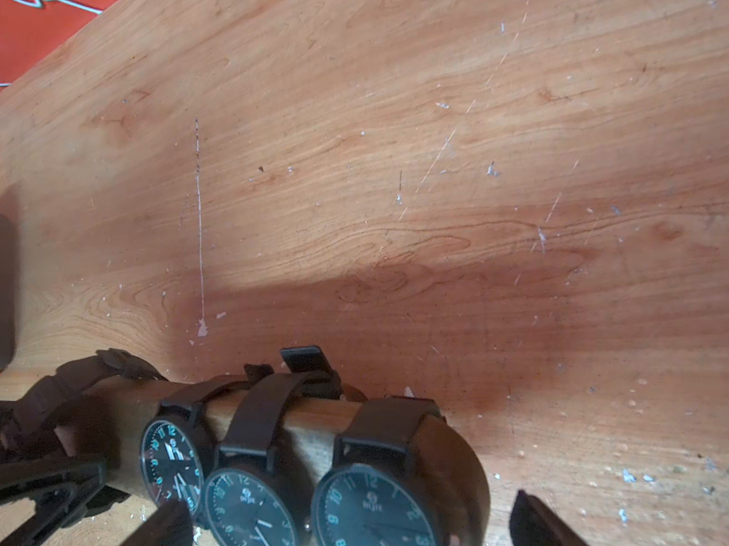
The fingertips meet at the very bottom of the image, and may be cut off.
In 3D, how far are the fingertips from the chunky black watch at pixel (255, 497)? It measures 4.3 cm.
